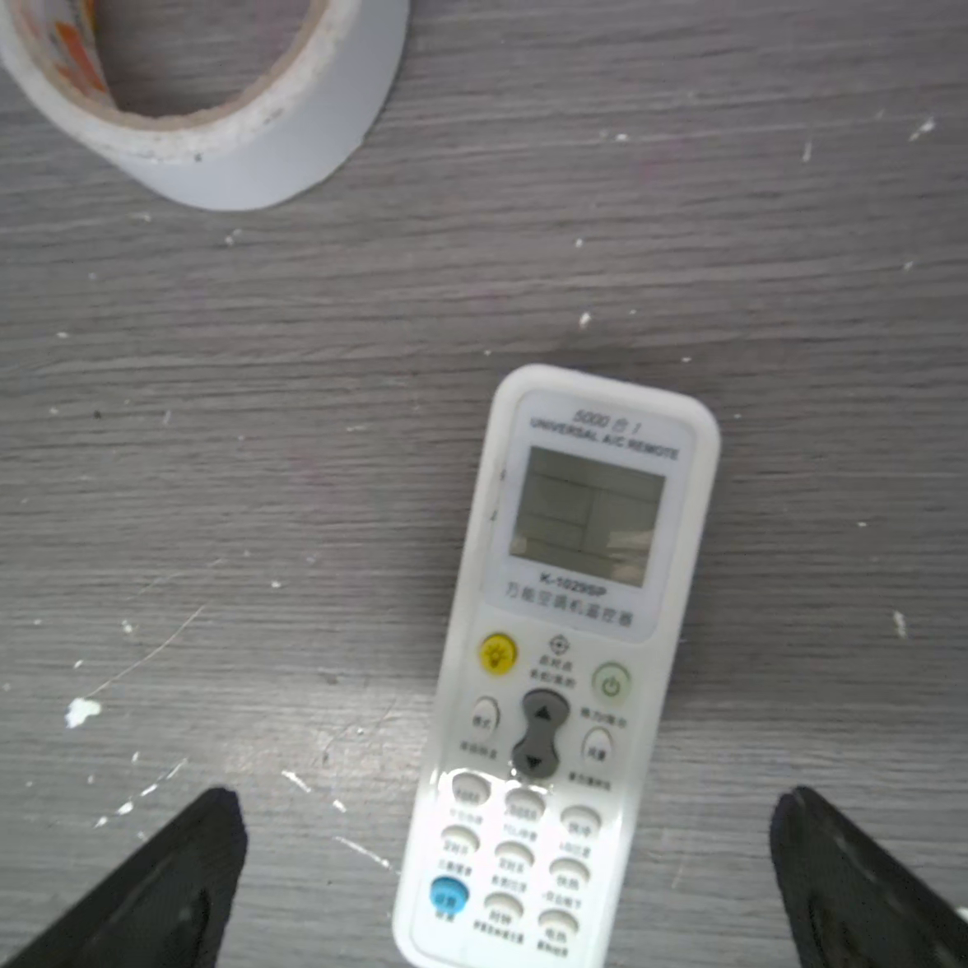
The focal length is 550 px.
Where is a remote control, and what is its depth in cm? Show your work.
Pixel: (570, 684)
Edge pixels: (441, 661), (662, 709)
Apparent span = √((662 - 441)² + (709 - 661)²) = 226 px
Physical span ≈ 4.9 cm
Distance = focal length × physical span / apparent span = 550 × 4.9 / 226 = 11.9 cm
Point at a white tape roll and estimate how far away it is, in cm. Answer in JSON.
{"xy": [202, 123], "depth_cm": 11.8}
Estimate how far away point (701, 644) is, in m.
0.139
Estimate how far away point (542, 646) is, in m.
0.120
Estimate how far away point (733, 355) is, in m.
0.135
